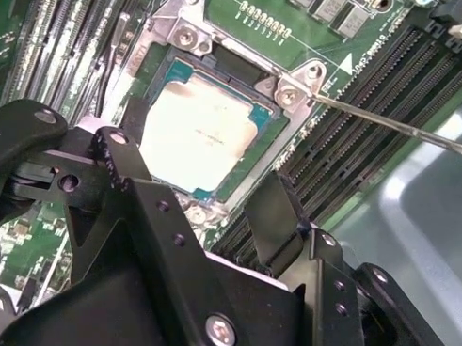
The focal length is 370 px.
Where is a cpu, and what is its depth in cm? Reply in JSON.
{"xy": [197, 135], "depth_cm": 15.5}
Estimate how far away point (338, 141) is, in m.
0.16
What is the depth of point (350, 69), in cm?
14.7
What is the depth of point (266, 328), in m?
0.08
